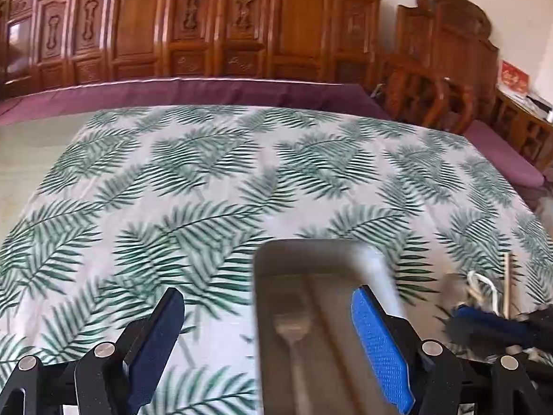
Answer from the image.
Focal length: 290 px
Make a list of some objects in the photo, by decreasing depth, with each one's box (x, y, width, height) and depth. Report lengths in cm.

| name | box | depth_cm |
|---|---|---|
| purple seat cushion | [463, 120, 82, 68] | 90.5 |
| white cable | [467, 271, 35, 45] | 29.4 |

